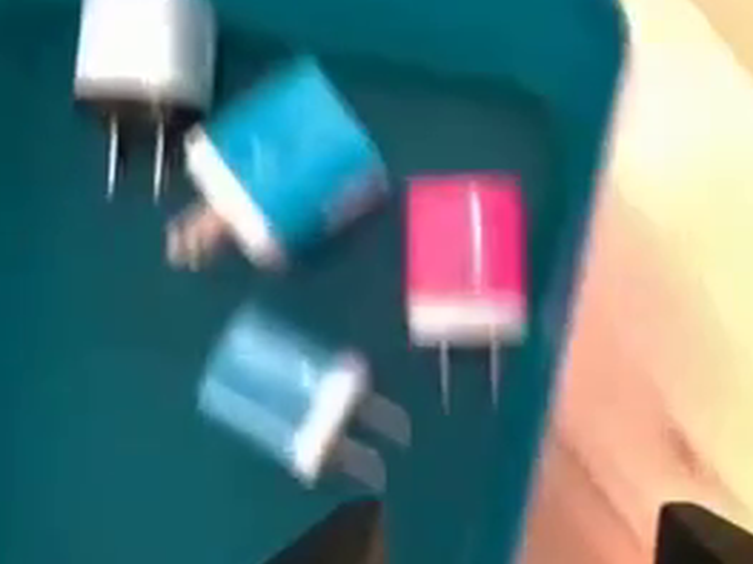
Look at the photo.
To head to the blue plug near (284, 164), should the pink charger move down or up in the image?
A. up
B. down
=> A.
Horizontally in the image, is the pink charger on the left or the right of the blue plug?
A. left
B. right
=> B.
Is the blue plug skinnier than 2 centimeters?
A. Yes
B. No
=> B.
